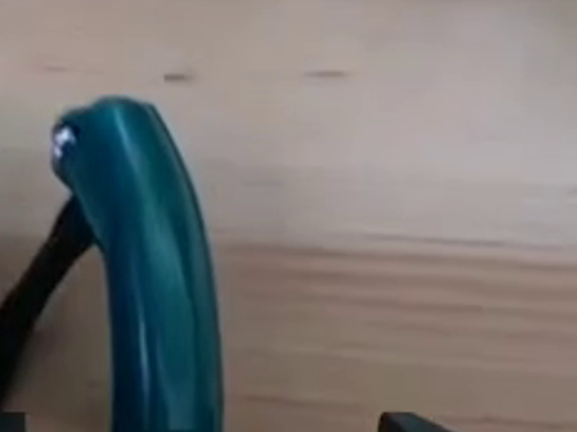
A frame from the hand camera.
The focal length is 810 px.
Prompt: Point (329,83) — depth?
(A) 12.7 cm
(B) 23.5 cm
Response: A

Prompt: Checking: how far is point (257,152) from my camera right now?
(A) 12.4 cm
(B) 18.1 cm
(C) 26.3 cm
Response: A

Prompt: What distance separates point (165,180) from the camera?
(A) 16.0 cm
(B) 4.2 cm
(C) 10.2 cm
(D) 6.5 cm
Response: C

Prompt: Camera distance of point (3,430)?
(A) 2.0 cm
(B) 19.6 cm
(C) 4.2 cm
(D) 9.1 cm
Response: D

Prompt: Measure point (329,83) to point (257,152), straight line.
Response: 1.5 cm

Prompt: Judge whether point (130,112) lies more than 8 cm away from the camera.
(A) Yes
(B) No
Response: A

